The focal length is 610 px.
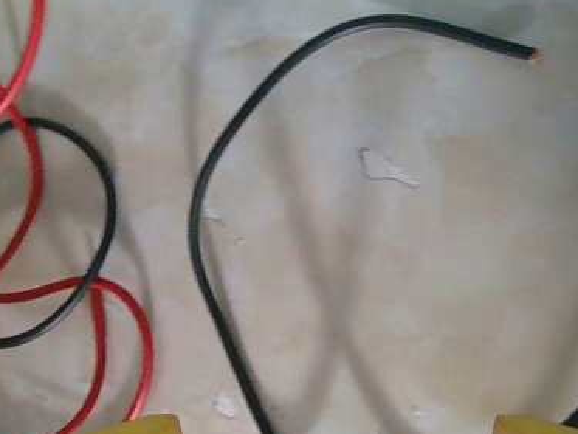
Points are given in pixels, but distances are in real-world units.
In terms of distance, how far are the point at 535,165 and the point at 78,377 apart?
148 mm

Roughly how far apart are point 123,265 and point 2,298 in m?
0.045

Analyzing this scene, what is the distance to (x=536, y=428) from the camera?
81 millimetres

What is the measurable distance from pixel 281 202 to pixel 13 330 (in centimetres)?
10.5

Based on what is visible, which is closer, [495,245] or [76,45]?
[495,245]

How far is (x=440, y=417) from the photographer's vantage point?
0.145 metres

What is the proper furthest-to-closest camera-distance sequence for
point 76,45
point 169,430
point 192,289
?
point 76,45 → point 192,289 → point 169,430

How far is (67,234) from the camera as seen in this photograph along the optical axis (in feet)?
0.643

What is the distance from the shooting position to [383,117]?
0.499 feet

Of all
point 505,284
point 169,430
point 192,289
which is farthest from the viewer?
point 192,289

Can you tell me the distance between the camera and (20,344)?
0.203m

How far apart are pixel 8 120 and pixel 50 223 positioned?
0.125ft

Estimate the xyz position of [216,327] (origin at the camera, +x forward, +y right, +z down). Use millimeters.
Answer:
(172, -20, 31)

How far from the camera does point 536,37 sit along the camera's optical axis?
0.136m

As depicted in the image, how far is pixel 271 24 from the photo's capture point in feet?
0.545

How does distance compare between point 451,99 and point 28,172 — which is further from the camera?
point 28,172

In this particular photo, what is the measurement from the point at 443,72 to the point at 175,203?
0.274 feet

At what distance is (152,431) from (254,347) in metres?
0.084

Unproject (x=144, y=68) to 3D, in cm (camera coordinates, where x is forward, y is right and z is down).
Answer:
(18.4, -4.2, -4.4)

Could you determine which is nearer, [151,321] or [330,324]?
[330,324]

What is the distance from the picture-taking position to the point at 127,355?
0.185 meters

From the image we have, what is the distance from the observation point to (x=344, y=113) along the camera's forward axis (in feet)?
0.514

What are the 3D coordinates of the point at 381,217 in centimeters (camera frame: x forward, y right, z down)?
(15.2, 2.3, 0.0)
